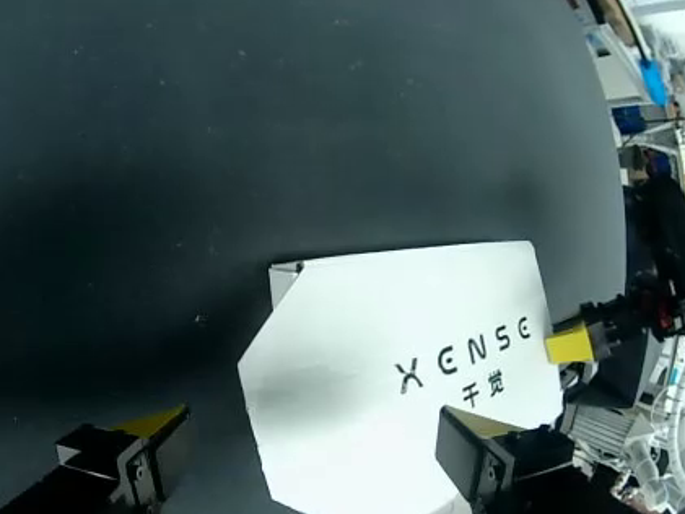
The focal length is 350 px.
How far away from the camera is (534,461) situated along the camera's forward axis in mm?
58

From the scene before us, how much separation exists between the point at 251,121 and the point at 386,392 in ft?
0.548

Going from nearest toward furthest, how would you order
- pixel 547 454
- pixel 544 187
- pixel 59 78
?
pixel 547 454, pixel 59 78, pixel 544 187

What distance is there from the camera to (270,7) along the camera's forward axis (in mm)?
184

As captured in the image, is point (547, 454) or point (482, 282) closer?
point (547, 454)

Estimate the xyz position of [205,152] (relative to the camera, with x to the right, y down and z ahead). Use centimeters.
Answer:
(-7.2, -5.9, 17.0)

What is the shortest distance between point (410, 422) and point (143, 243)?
0.566ft

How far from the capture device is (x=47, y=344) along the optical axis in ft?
0.417

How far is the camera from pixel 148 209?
156 millimetres

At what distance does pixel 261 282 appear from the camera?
0.611 feet

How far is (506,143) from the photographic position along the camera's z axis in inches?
11.51

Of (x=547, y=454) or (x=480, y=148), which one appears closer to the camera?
(x=547, y=454)

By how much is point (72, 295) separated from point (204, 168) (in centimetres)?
9.8

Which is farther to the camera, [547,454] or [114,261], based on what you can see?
[114,261]

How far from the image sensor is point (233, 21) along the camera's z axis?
17.3 centimetres

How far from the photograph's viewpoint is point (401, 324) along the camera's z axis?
0.179m

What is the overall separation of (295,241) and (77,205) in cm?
12.5

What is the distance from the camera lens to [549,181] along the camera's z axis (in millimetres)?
333

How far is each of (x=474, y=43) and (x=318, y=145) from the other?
223 mm

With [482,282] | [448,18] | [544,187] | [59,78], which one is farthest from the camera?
[544,187]

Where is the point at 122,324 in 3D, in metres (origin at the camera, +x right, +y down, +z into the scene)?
(-0.113, 0.033, 0.149)

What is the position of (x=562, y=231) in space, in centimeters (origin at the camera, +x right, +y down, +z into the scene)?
(26.2, -3.7, 34.9)

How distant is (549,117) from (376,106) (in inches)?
10.64
